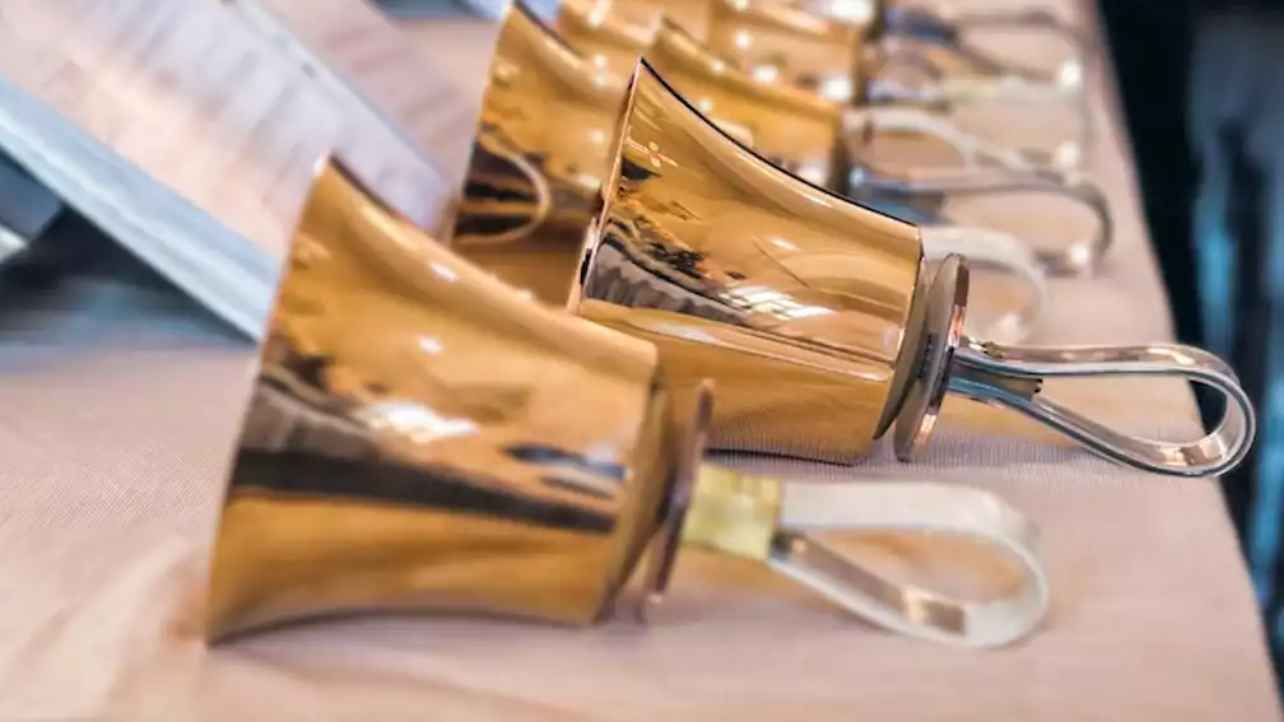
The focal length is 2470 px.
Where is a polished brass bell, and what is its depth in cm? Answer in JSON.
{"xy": [519, 462], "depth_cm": 70.3}
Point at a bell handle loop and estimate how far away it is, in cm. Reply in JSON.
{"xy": [1111, 362], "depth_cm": 76.1}
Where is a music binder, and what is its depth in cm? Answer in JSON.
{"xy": [21, 162], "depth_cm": 91.2}
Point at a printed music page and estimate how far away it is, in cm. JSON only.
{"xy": [88, 57], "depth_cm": 93.0}
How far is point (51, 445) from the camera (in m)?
0.851
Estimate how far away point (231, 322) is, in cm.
93.4
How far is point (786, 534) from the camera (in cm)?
70.5
